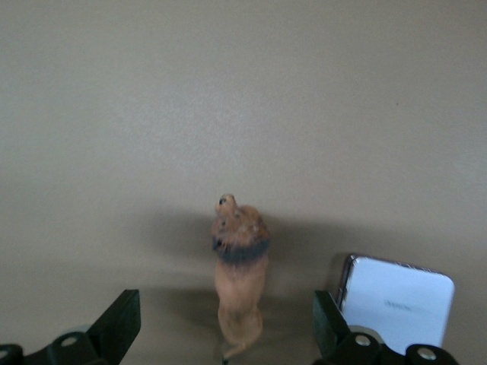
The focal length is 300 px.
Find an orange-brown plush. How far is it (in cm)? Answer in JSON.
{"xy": [240, 235], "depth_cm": 14.5}
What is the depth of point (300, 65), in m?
0.216
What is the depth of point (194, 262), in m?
0.219
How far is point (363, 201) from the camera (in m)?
0.221
